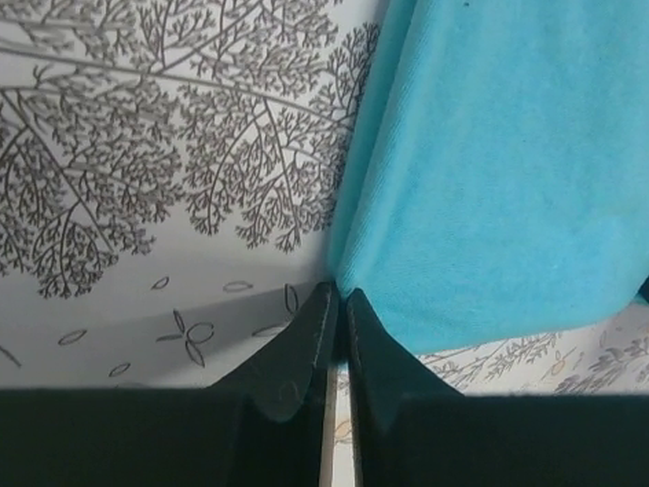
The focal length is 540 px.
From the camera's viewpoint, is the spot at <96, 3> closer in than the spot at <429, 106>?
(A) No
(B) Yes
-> B
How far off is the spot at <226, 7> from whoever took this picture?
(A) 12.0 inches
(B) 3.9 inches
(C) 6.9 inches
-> B
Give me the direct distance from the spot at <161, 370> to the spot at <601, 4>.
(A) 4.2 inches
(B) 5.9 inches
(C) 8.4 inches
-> B
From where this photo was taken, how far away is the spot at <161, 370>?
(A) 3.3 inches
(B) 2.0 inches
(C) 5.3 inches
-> C
